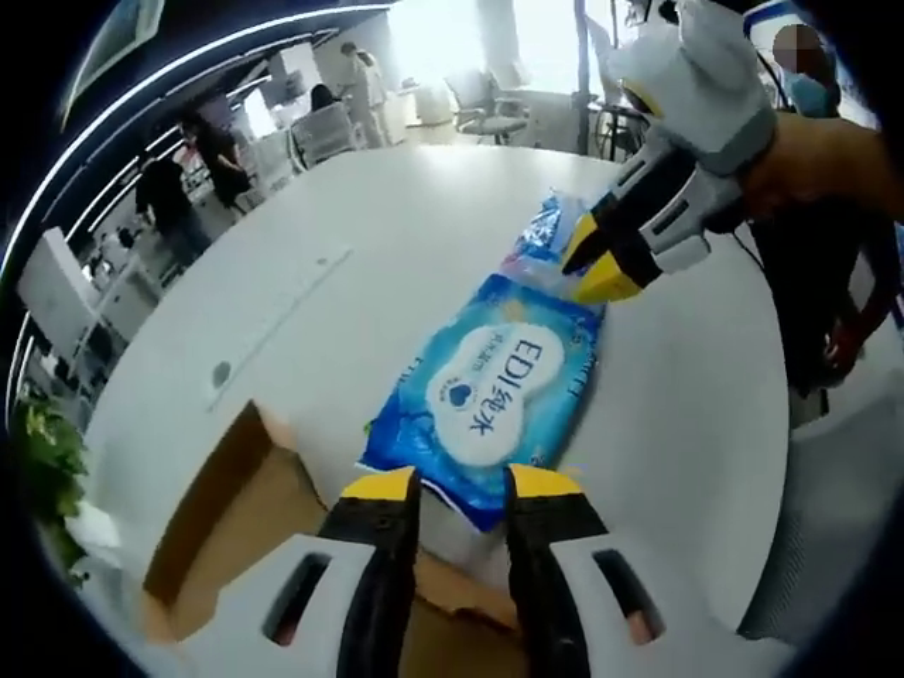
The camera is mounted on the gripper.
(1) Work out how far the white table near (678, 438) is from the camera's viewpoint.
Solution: About 6.9 inches.
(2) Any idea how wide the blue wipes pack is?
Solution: About 4.7 inches.
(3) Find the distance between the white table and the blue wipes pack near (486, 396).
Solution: About 6.1 inches.
